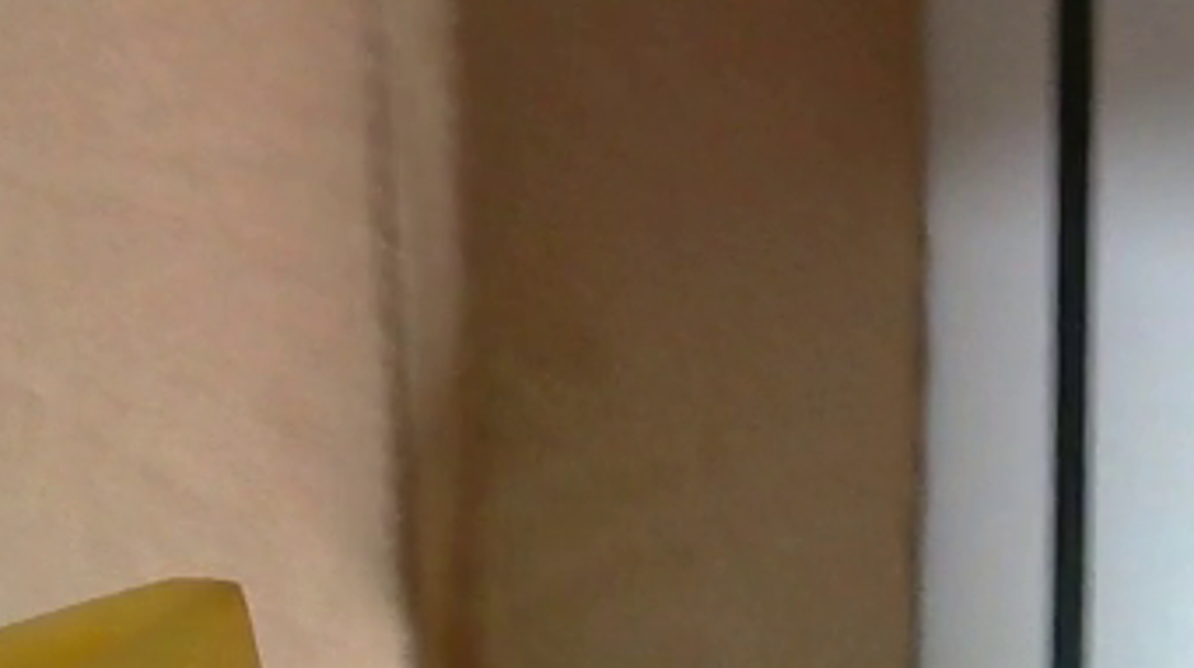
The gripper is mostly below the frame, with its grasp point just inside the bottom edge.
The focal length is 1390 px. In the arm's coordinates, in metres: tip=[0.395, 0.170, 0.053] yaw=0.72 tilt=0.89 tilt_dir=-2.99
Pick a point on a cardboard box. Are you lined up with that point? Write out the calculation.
Cardboard box: pixel (288, 267)
Where the gripper would land if it went straight down: (1053, 517)
Gap right in the image ≈ -0.035 m
Gap up in the image ≈ 0.024 m
Image right, in the arm's axes = (cos(yaw), sin(yaw)) = (cos(0.72), sin(0.72)) = (0.752, 0.659)
Image up, in the arm's axes = (-sin(yaw), cos(yaw)) = (-0.659, 0.752)
Move = gap right × image right + gap up × image up = -0.035 × (0.752, 0.659) + 0.024 × (-0.659, 0.752) = (-0.042, -0.005) m
New position = tip + move = (0.395, 0.170) + (-0.042, -0.005) = (0.353, 0.165) m
Distance to move = √((-0.042)² + (-0.005)²) = 0.042 m
Lined up (within 0.02 m)? 0.042 ≥ 0.02, so no
